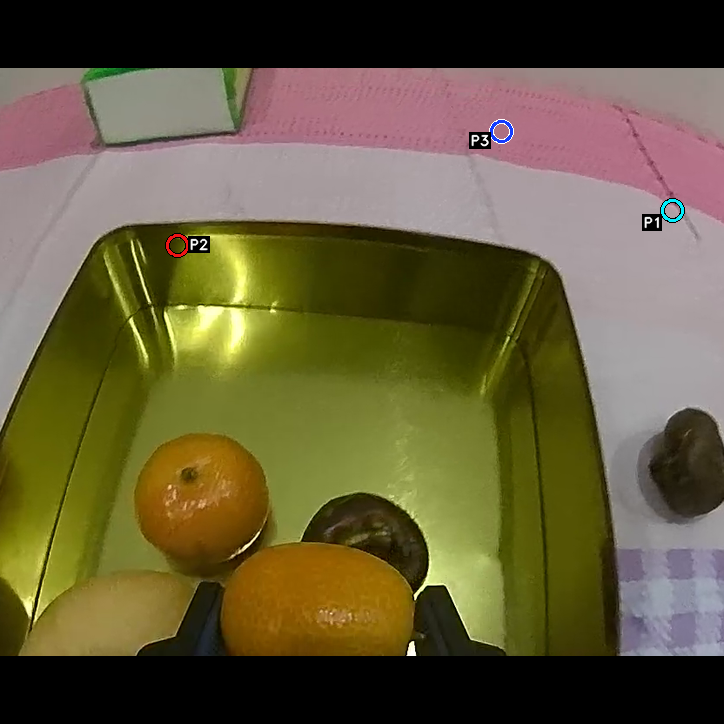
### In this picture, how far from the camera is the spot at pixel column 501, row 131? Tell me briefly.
Roughly 35 cm from the viewpoint.

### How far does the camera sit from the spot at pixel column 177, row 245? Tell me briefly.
Looks like 20 cm.

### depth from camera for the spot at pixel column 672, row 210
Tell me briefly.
Maybe 32 cm.

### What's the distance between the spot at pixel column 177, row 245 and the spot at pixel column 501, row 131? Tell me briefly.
Roughly 26 cm.

